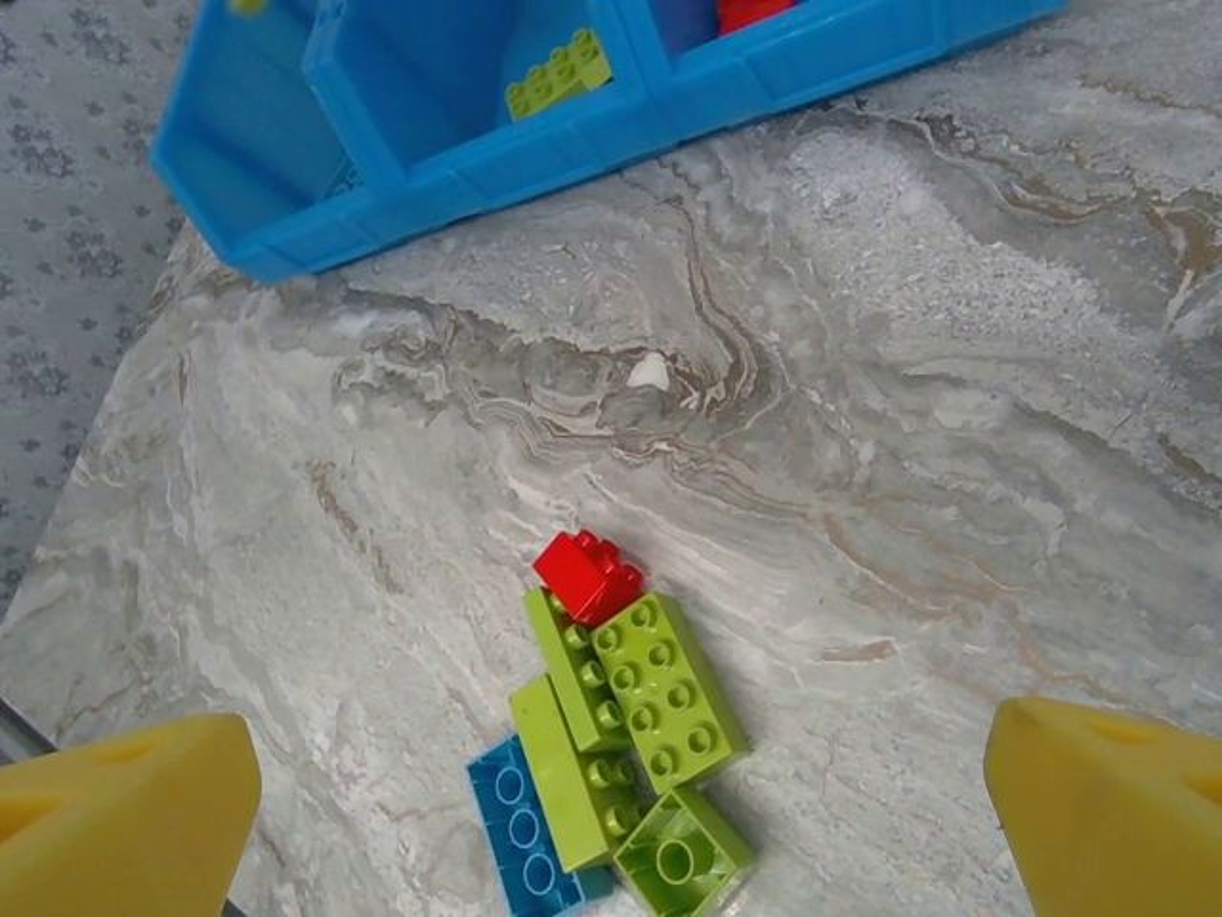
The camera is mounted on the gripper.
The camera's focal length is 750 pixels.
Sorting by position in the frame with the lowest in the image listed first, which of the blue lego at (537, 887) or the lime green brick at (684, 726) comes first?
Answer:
the blue lego
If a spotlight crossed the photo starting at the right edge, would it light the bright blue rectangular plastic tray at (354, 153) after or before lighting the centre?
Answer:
after
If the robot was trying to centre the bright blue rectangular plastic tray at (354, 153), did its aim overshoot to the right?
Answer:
yes
